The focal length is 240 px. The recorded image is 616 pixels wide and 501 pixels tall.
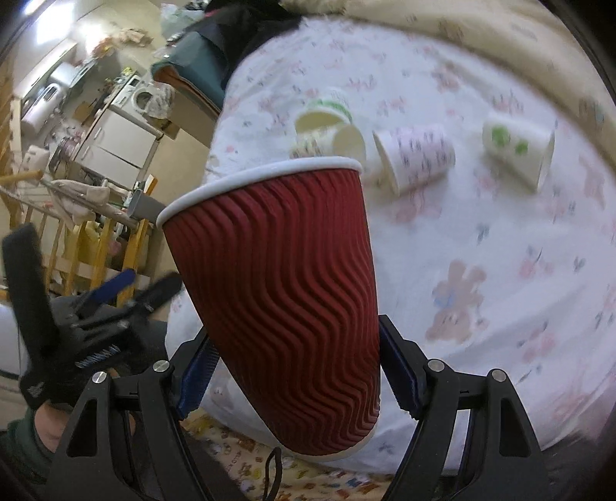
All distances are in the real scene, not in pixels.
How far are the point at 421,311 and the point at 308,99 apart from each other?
0.369 meters

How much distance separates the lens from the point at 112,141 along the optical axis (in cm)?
162.7

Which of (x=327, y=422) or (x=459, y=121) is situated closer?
(x=327, y=422)

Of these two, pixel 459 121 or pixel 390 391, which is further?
pixel 459 121

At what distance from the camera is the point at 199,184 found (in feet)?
4.263

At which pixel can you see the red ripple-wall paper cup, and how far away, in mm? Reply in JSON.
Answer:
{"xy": [281, 301], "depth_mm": 67}

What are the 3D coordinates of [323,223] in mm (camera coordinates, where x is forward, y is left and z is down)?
(67, -7, -9)

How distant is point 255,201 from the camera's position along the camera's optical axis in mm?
60

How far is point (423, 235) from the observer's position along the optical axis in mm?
209

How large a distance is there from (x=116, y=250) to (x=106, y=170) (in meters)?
0.841

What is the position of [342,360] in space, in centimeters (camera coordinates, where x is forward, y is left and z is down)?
(7.6, -1.5, 3.6)

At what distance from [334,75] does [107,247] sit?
161.4 cm

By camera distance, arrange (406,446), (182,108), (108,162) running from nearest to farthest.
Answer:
(406,446), (182,108), (108,162)

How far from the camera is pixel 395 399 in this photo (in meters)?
0.167

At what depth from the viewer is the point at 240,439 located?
0.276 metres

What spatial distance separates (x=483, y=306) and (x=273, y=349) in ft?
0.639

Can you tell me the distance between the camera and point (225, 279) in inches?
2.60

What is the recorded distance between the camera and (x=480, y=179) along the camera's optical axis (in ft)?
0.622
